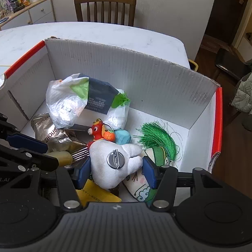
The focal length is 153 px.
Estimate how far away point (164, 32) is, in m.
1.011
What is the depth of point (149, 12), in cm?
90.7
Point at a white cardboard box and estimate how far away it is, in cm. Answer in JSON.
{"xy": [138, 74], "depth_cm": 20.3}
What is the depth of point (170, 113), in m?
0.233
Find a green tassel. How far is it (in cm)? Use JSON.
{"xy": [156, 138], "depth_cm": 22.1}
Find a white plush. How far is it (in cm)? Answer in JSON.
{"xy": [115, 164], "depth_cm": 13.3}
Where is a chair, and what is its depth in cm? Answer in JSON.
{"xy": [104, 9], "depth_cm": 89.4}
